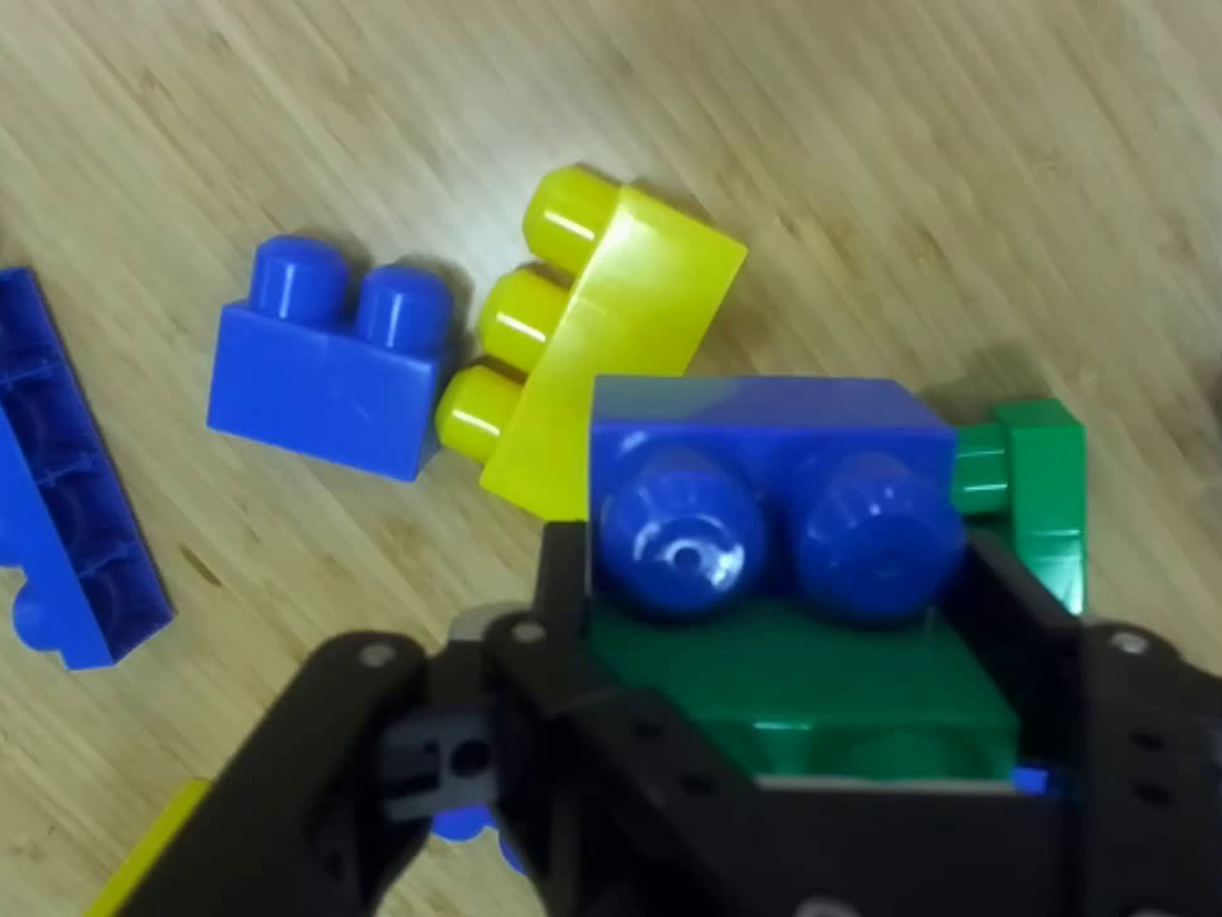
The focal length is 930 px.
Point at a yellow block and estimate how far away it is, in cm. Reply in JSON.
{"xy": [616, 326], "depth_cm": 24.9}
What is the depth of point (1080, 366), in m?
0.274
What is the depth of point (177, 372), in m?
0.299
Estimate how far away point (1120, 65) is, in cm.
24.7
